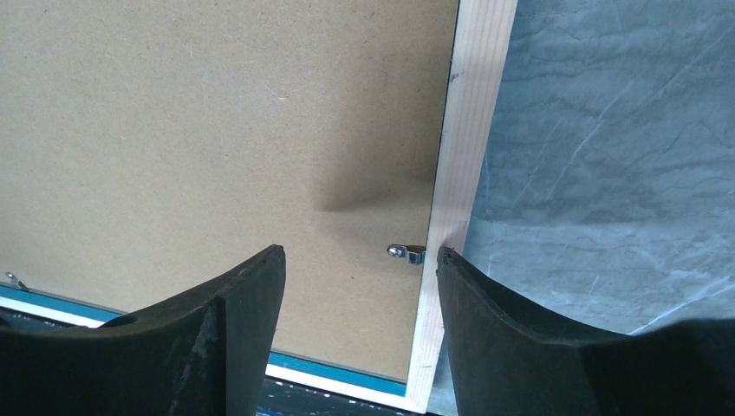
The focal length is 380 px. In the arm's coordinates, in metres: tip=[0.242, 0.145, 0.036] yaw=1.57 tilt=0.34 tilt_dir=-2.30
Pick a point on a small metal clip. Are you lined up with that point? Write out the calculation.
Small metal clip: at (412, 251)
Spot straight below the gripper: (376, 215)
Offset right in the image ≈ 0.018 m
Offset up in the image ≈ -0.017 m
Image right, in the arm's axes = (cos(yaw), sin(yaw)) = (cos(1.57), sin(1.57)) = (0.001, 1.000)
Image up, in the arm's axes = (-sin(yaw), cos(yaw)) = (-1.000, 0.001)
Move = offset right · image right + offset up · image up = 0.018 · (0.001, 1.000) + (-0.017) · (-1.000, 0.001) = (0.017, 0.018) m
Goal = tip + move = (0.242, 0.145) + (0.017, 0.018) = (0.259, 0.163) m
Length of the move = √(0.017² + 0.018²) = 0.025 m
Lined up (within 0.02 m)? 0.025 ≥ 0.02, so no
